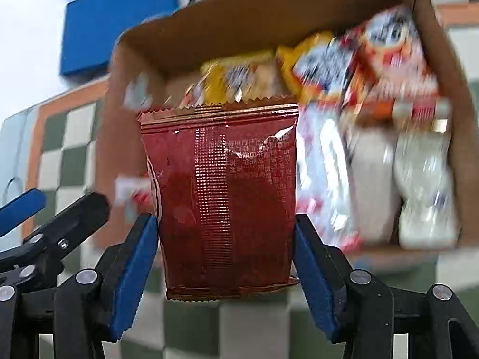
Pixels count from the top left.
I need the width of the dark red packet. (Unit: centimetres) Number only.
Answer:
5.4
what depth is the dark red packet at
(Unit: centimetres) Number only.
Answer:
10.7
